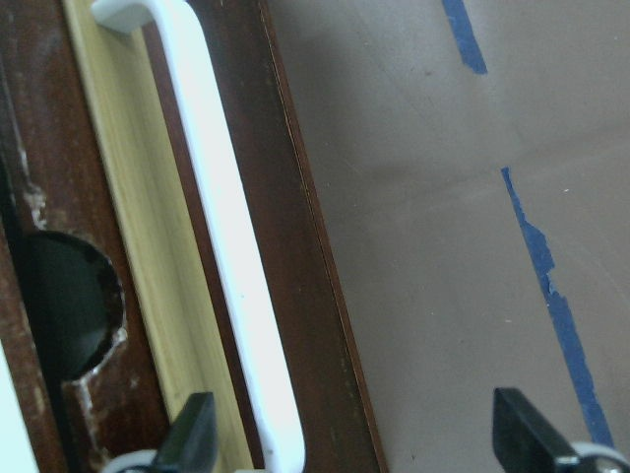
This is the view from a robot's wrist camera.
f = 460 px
Input: What's the spatial distance between point [396, 199] and the white handle at [227, 246] in millimeters? Digits only.
Output: 166
Input: Depth check: which is nearer the camera, point [577, 201] or point [138, 173]?
Output: point [138, 173]
Input: Quick one: depth of point [566, 57] in millimeters? Digits only.
Output: 230
